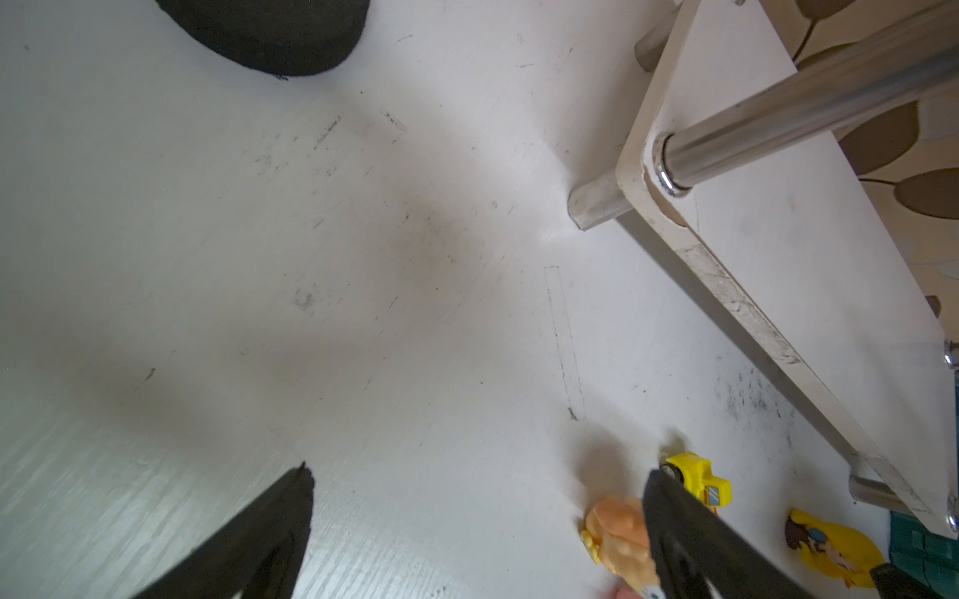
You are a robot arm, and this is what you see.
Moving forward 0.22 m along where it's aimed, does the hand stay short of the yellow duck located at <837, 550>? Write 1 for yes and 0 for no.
0

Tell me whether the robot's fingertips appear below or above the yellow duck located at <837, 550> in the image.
above

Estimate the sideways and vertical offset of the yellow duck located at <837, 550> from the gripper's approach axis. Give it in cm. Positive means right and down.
(30.8, 22.2)

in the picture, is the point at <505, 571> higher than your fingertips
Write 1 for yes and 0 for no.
0

